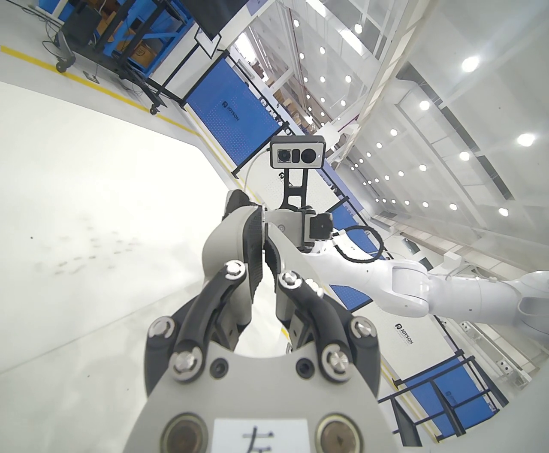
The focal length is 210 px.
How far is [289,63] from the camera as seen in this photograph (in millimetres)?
6079

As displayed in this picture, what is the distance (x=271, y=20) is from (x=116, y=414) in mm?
7846

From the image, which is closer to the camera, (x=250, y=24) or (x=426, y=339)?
(x=250, y=24)

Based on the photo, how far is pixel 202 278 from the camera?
1.167ft

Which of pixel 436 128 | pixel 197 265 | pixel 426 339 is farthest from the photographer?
pixel 436 128

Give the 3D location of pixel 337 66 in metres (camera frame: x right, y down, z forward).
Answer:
(1.823, -4.121, 5.082)

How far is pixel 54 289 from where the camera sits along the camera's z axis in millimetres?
177

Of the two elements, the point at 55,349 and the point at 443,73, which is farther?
the point at 443,73

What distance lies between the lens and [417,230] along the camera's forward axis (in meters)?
6.327

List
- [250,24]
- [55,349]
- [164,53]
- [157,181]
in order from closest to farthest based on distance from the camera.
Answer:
[55,349] → [157,181] → [164,53] → [250,24]

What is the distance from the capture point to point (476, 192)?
4.101 meters

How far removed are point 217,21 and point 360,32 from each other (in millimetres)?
3658

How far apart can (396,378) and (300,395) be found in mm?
4909

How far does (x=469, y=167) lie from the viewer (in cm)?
387.3

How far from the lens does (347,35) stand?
4.092m

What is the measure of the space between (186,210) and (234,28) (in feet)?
11.962

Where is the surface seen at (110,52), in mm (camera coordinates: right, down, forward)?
(-1680, -1871, 2019)

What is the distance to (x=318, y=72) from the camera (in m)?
5.834

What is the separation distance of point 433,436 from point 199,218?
19.018ft

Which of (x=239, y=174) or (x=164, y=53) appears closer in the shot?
(x=164, y=53)

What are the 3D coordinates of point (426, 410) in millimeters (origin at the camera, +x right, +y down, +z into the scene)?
(3060, 3522, 3548)

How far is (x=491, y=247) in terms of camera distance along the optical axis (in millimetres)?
4407

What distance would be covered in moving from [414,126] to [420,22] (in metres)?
2.149
